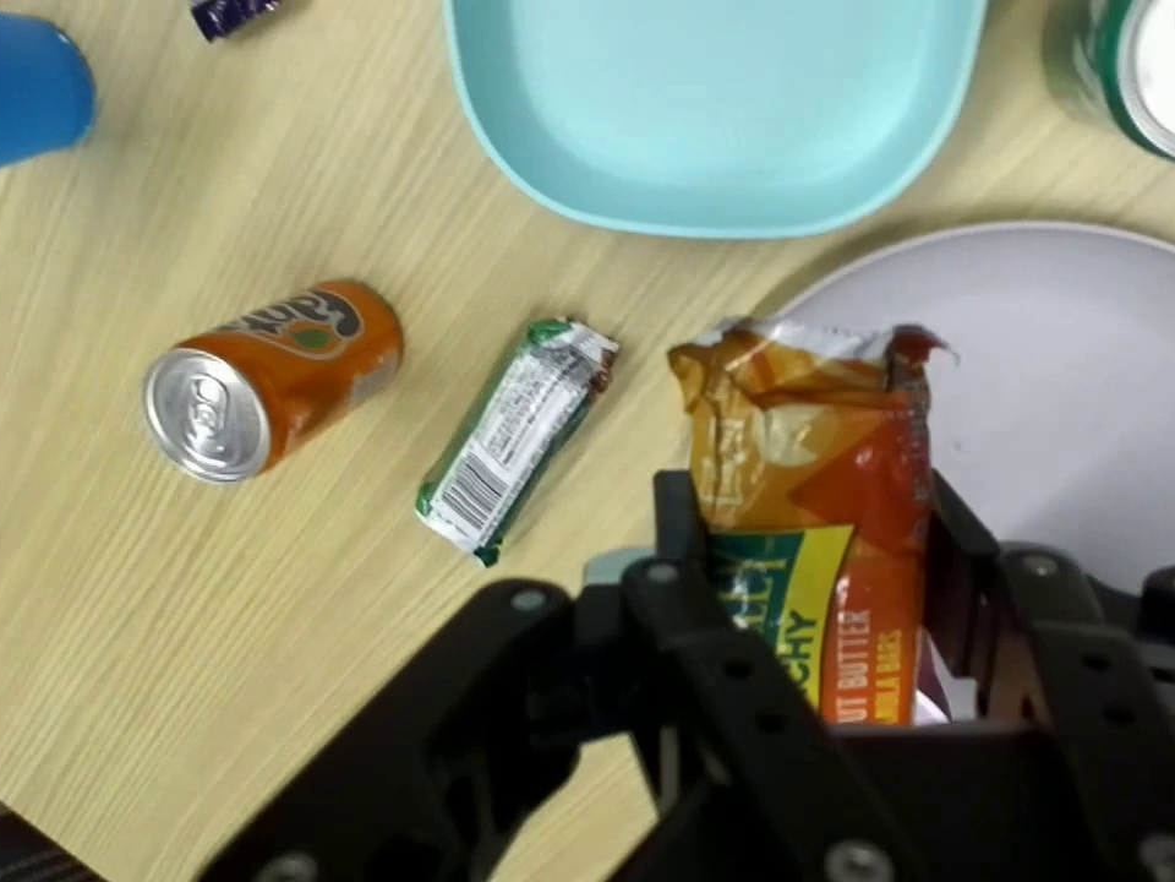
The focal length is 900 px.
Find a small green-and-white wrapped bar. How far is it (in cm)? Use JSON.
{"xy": [511, 442], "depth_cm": 38.8}
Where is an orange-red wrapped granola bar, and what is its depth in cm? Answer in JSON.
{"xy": [824, 464], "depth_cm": 14.2}
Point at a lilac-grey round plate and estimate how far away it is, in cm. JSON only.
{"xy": [1130, 369], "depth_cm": 34.2}
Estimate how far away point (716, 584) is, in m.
0.147
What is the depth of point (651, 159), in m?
0.362
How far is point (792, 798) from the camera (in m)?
0.078
